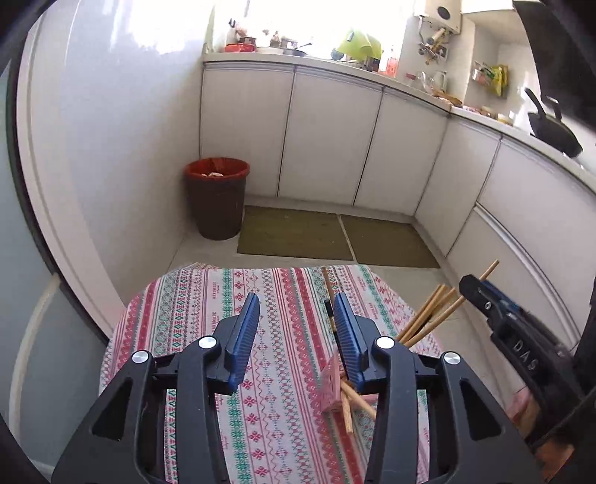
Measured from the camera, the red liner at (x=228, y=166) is 94.5 cm away.
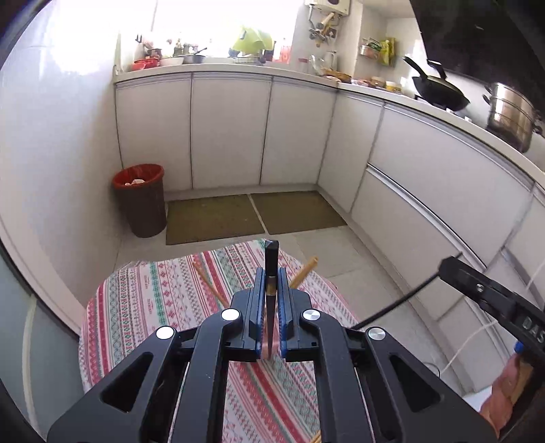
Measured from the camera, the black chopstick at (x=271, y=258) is 11.3 cm away.
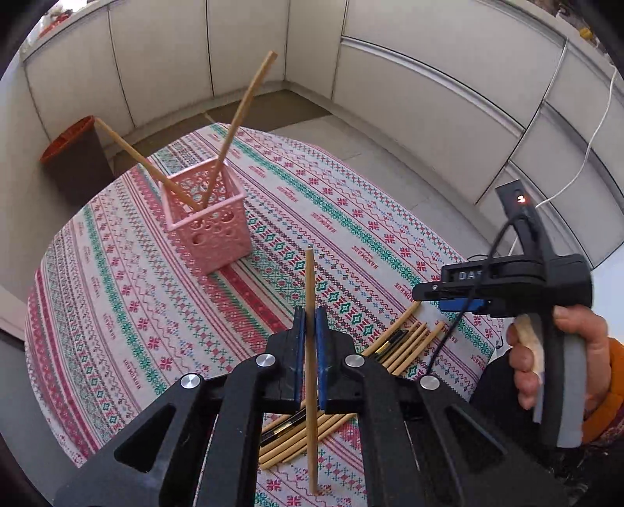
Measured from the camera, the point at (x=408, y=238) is 32.0 cm away.
